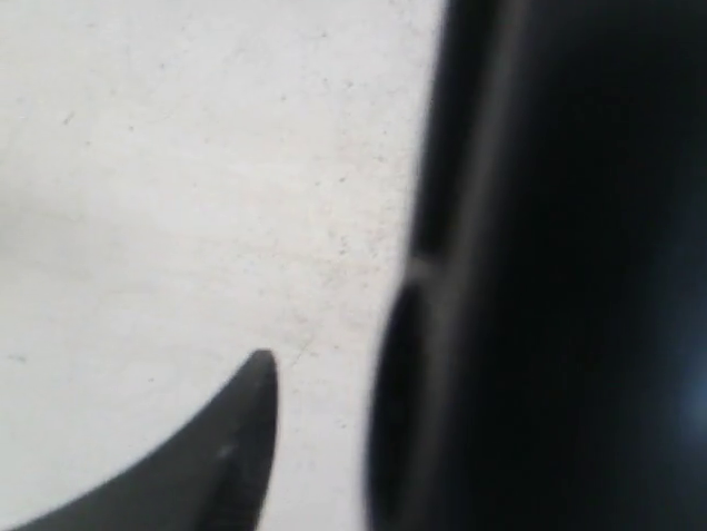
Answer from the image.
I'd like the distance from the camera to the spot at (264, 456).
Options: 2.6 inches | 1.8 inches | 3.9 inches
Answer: 3.9 inches
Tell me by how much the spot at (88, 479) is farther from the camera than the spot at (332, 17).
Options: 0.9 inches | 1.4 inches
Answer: 1.4 inches
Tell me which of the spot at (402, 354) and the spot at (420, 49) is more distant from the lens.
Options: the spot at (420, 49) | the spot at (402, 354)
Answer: the spot at (402, 354)
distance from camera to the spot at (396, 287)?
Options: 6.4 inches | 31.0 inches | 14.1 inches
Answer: 6.4 inches
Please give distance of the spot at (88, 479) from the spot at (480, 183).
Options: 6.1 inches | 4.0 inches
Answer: 6.1 inches
